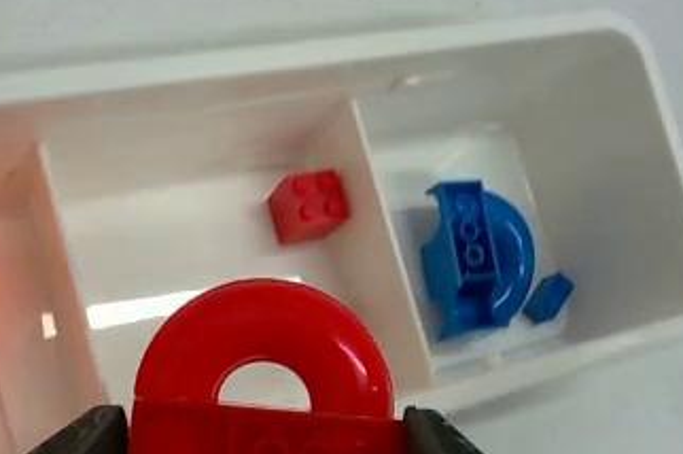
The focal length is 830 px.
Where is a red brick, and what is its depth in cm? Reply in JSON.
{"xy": [306, 206], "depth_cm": 24.1}
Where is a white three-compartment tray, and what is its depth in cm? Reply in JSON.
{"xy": [648, 134], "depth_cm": 24.9}
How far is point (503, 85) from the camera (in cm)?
25.9
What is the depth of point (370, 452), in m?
0.142
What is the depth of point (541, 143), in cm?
28.6
